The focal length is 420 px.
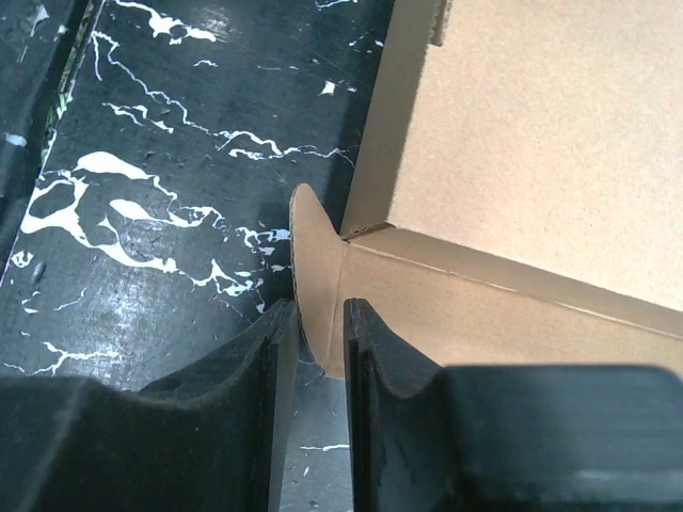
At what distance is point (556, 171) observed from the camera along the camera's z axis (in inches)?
5.58

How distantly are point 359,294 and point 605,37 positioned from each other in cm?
13.2

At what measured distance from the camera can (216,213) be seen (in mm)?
175

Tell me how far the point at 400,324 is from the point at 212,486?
13.0cm

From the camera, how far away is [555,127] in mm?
142

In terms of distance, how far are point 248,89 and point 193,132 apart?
30mm

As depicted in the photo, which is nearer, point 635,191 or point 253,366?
point 253,366

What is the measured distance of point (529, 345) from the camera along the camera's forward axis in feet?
0.629

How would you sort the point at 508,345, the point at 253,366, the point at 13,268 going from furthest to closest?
the point at 508,345, the point at 13,268, the point at 253,366

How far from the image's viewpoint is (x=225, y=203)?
17.6cm

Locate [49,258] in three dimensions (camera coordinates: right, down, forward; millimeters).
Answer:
(-113, 0, 160)

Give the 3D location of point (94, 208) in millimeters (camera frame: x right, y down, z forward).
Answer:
(-98, -20, 164)

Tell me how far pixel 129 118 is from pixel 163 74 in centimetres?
2.4

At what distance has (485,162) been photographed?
0.135 m

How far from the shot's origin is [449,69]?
0.437 ft

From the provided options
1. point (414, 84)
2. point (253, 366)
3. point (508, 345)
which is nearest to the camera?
point (253, 366)

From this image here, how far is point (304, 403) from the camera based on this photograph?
0.594 ft

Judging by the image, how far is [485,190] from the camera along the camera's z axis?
135 mm

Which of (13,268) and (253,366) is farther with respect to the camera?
(13,268)

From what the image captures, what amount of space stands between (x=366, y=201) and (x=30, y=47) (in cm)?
14.6

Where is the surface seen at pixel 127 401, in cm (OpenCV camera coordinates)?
(-1.9, 1.3, 3.8)

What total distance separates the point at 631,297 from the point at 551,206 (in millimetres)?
46
